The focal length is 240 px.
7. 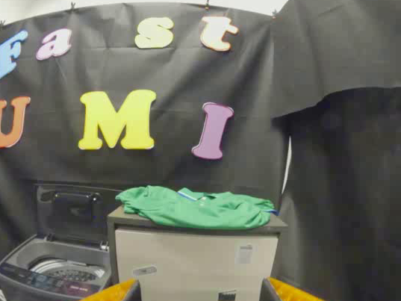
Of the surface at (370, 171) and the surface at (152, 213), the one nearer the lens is the surface at (152, 213).
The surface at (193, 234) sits 47.5 cm from the camera.
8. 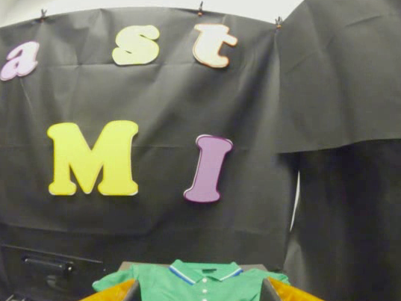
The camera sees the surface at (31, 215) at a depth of 75.7 cm.
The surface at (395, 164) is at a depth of 44.1 cm.
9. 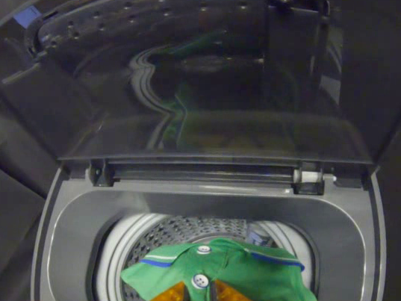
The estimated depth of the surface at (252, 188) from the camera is 19.1 cm.
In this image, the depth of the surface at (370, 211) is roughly 15.9 cm.
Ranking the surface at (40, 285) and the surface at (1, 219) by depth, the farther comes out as the surface at (1, 219).
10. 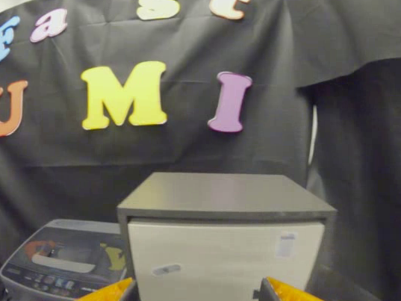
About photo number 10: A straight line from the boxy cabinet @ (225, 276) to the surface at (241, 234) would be 10.9 cm long.
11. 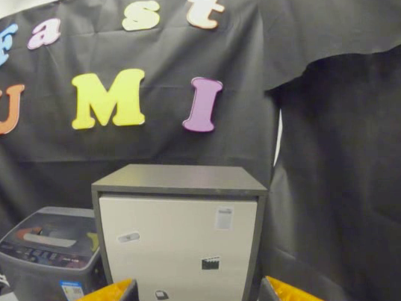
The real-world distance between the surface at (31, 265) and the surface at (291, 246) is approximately 100.8 cm.
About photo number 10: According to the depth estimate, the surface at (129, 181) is 98.0 cm from the camera.
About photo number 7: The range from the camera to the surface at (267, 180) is 107.5 cm.
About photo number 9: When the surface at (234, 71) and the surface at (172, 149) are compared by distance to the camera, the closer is the surface at (234, 71).
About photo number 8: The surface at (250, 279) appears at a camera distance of 42.3 cm.
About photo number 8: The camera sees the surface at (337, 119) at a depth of 60.3 cm.
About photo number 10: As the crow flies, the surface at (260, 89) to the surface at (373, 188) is 64.1 cm.
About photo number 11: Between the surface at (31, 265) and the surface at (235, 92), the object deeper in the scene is the surface at (235, 92).
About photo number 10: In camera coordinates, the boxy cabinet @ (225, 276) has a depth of 40.0 cm.
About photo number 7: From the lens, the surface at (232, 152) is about 111.7 cm away.
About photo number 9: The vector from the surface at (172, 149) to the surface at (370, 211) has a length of 18.3 cm.
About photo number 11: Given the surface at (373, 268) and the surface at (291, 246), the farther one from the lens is the surface at (291, 246).
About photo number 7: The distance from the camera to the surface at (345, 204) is 66.6 cm.
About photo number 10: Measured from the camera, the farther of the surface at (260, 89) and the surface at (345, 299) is the surface at (260, 89).
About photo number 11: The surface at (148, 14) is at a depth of 103.4 cm.
